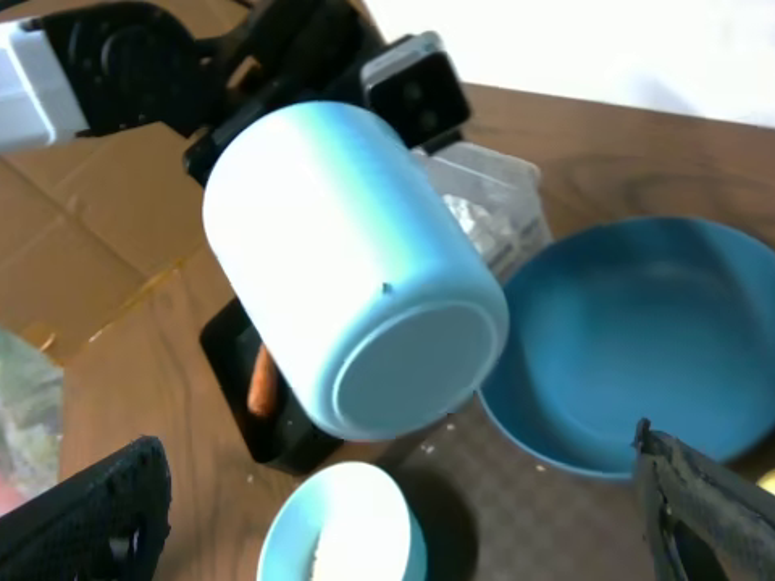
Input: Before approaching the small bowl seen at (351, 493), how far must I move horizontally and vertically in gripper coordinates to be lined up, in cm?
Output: Left: 3.0 centimeters, down: 21.8 centimeters
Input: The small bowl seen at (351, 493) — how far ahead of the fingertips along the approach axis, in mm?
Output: Approx. 208 millimeters
